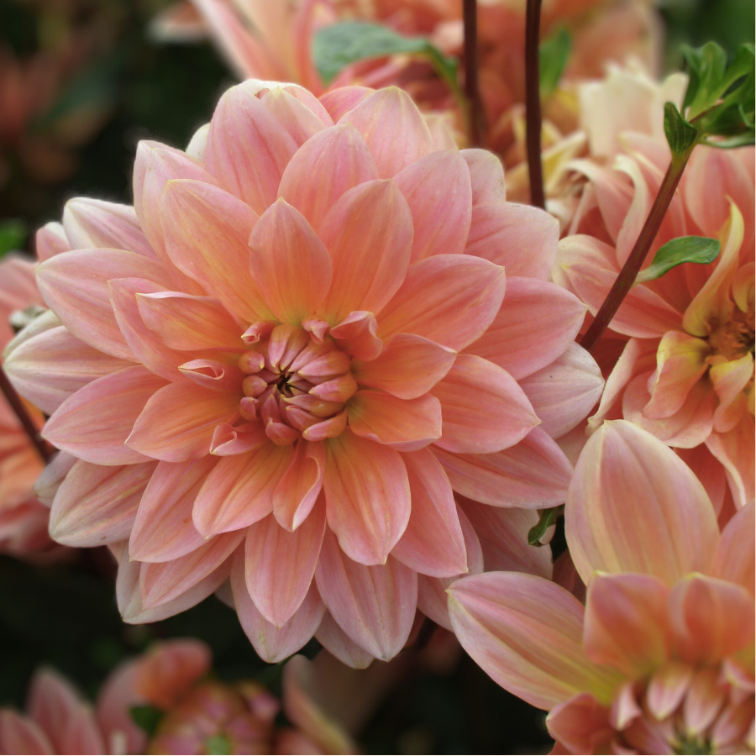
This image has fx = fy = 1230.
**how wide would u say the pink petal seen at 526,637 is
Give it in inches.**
0.8 in

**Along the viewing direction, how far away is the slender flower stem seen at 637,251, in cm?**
23.0 cm

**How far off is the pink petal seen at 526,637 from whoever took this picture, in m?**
0.222 m

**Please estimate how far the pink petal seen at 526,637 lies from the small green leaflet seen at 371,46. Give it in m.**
0.145 m

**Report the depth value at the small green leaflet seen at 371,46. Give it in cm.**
28.9 cm

